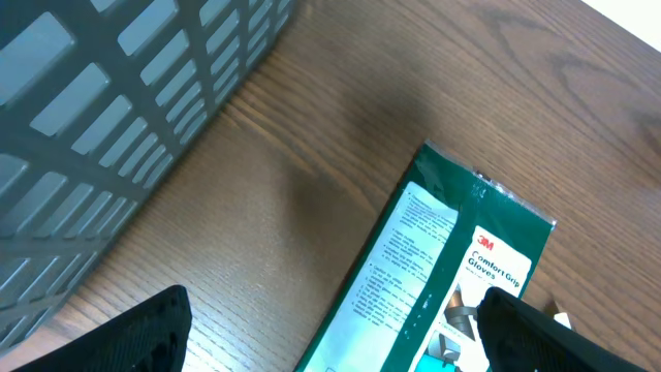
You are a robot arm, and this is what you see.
**Camera distance of the green packet?
(A) 11.0 in
(B) 6.2 in**
(A) 11.0 in

**Looking at the image, does the green packet sit to the right of the end effector?
(A) Yes
(B) No**
(A) Yes

